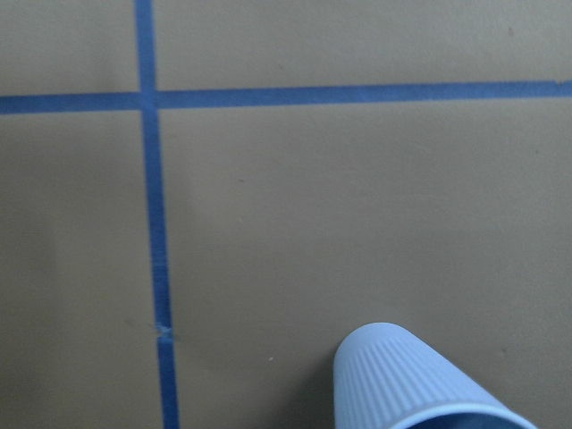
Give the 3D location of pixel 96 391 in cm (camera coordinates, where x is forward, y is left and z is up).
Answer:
(24.6, 11.3, -10.4)

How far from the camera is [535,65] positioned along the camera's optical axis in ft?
0.78

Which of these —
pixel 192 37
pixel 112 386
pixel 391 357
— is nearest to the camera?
pixel 391 357

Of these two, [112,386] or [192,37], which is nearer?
[192,37]

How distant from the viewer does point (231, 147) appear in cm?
23.4

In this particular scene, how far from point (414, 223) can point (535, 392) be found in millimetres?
137

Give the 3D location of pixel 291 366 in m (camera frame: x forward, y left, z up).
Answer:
(0.251, -0.003, -0.091)

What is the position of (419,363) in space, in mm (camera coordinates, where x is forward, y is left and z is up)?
(188, -60, -66)

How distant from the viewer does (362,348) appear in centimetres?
21.7

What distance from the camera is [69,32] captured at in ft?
0.73

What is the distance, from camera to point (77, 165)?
0.757 feet

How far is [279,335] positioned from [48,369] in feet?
0.45

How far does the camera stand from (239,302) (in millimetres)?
245

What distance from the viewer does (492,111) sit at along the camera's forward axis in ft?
0.79

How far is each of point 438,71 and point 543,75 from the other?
0.205 feet

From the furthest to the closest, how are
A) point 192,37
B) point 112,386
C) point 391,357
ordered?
point 112,386, point 192,37, point 391,357

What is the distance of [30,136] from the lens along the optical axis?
0.746 feet

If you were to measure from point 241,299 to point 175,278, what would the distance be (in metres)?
0.04

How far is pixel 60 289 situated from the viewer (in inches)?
9.37

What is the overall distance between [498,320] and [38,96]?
29.6cm

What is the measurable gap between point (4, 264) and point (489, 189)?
11.14 inches

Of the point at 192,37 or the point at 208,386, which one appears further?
the point at 208,386
